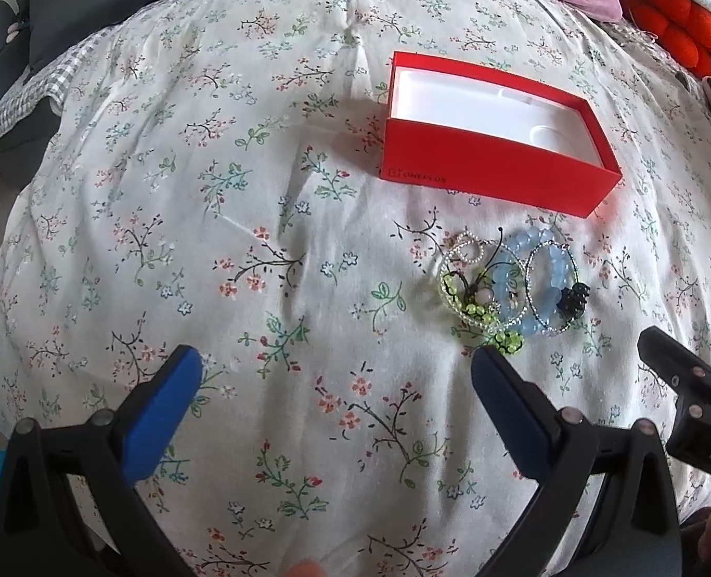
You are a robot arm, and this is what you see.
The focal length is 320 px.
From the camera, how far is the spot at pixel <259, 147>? Estimated at 0.223 m.
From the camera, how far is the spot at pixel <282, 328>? Estimated at 0.182 m.
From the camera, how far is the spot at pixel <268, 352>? Estimated at 0.176 m.
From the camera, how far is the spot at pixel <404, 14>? Estimated at 0.277 m.
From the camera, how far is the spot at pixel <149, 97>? Estimated at 0.289 m.
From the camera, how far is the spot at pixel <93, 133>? Estimated at 0.270 m.
